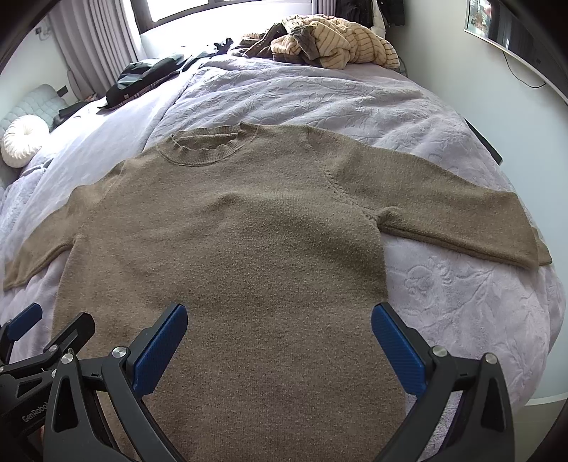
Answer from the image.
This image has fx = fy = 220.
Query: Work out which of the surface at (401, 141) and the surface at (195, 71) is closer to the camera.
Result: The surface at (401, 141)
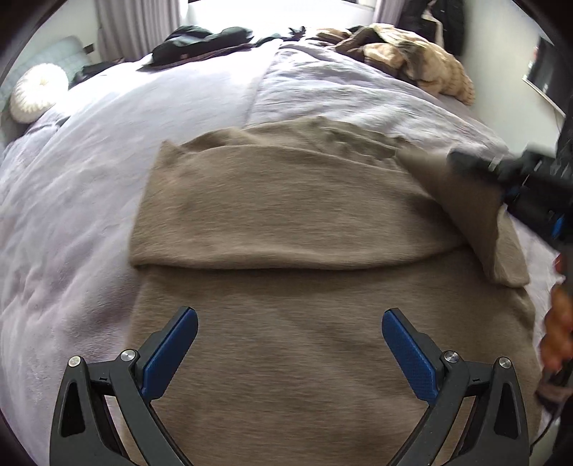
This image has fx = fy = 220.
Query: Work out which of the surface at (327, 353) and the surface at (263, 272) is closer to the camera.
Result: The surface at (327, 353)
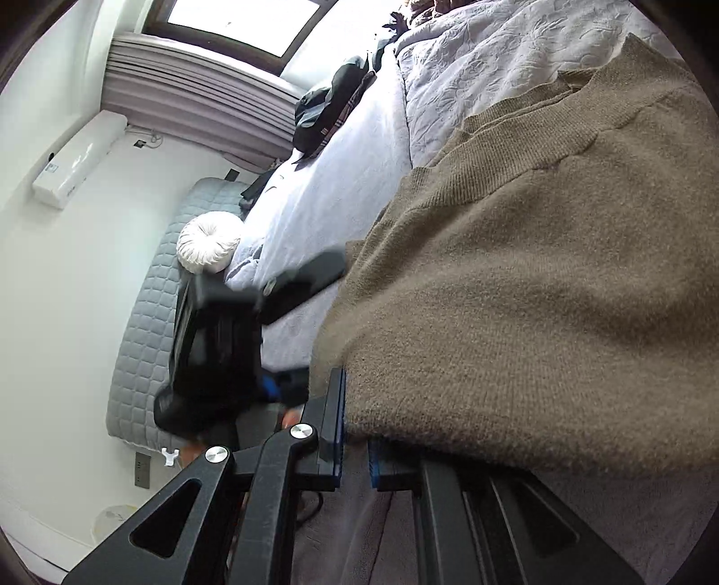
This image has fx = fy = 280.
Query: Work out which of the surface at (178, 406) and the surface at (257, 186) is closer to the camera.
Result: The surface at (178, 406)
